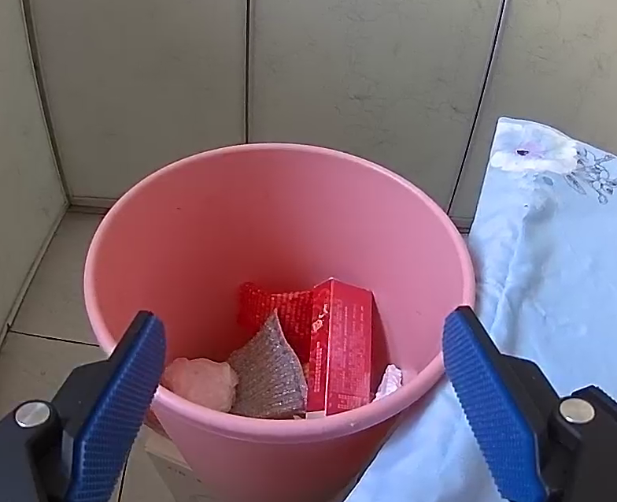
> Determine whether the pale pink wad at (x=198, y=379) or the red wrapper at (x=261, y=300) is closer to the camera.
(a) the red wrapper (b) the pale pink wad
b
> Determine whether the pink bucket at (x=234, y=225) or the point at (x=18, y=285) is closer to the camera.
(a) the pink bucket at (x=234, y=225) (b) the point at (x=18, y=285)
a
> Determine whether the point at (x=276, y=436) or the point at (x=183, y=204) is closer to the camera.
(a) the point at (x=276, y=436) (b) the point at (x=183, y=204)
a
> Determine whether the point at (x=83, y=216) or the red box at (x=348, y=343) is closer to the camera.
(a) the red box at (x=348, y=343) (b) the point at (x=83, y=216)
a
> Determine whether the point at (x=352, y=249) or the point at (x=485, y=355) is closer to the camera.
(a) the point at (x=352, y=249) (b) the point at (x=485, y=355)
b
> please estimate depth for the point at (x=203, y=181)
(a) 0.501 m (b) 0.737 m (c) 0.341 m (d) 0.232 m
c
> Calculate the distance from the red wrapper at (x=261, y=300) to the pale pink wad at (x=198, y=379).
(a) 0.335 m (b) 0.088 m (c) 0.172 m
b
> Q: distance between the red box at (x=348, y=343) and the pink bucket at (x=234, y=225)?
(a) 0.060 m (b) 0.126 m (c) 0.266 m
b
